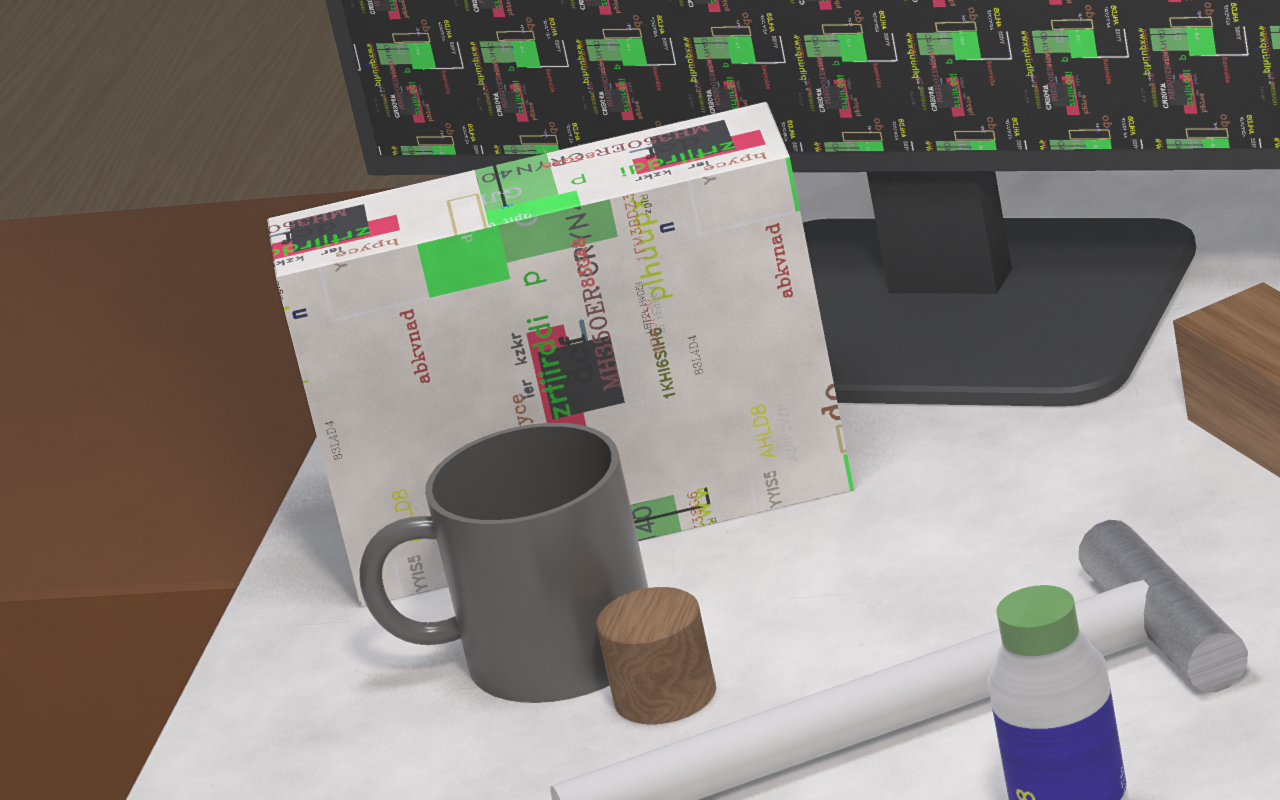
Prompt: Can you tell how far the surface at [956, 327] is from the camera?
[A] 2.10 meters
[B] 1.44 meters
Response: [A]

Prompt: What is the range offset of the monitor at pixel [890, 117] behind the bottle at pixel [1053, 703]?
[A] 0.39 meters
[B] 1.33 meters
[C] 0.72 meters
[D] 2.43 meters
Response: [A]

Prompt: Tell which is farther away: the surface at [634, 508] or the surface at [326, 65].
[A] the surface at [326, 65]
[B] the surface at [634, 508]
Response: [A]

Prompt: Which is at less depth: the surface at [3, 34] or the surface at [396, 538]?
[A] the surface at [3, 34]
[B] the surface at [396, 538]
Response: [B]

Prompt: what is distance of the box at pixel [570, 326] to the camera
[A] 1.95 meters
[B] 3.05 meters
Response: [A]

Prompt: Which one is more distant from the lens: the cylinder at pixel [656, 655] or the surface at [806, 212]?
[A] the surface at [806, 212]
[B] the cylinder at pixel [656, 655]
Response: [A]

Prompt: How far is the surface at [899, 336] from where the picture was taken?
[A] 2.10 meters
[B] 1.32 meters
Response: [A]

